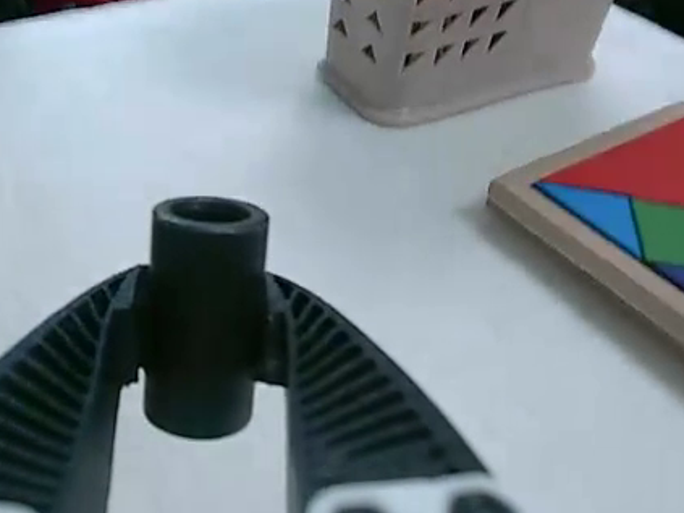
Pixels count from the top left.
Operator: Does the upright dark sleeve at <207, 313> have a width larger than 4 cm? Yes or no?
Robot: no
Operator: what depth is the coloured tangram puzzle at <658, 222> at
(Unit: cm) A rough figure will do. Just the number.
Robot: 27
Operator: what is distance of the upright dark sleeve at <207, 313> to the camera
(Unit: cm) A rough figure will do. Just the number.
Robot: 12
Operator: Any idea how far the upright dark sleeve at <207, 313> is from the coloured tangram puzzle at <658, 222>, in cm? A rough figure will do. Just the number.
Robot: 22
